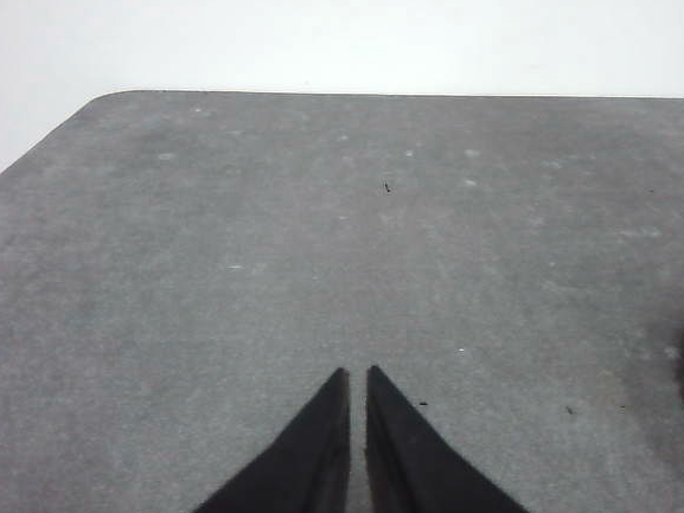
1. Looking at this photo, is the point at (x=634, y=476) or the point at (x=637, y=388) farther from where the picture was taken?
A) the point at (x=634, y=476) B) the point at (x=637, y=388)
B)
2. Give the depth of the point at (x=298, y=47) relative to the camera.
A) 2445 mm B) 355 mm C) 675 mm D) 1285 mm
C)
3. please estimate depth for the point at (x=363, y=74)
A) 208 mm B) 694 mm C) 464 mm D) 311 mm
B)
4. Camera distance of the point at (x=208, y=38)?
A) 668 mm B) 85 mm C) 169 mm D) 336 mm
A)
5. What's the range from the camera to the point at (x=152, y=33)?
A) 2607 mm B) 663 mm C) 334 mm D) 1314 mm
B)
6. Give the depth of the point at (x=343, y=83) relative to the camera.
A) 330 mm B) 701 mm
B)
